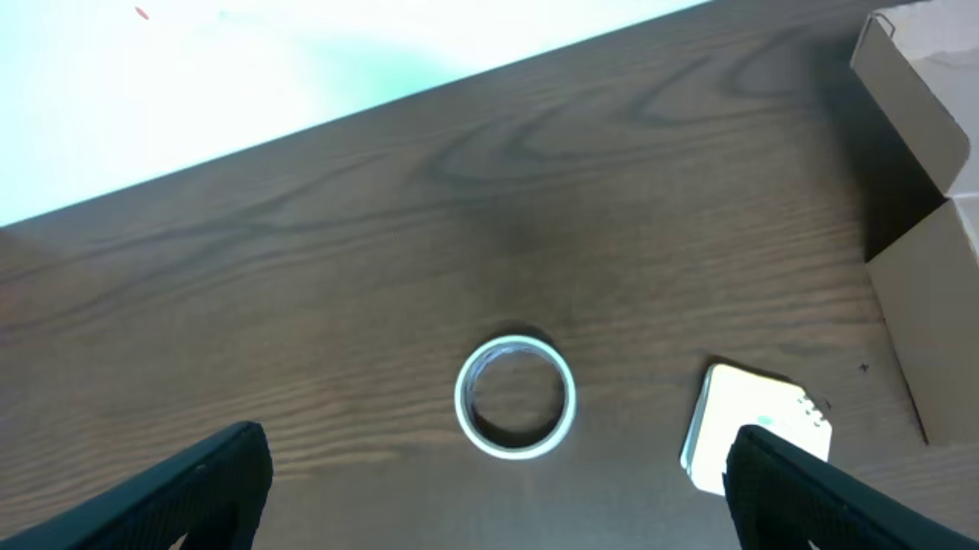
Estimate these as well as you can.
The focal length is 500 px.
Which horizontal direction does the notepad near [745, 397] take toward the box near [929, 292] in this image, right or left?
right
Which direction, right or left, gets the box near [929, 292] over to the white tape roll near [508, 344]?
left
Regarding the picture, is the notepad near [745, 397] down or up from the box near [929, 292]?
down
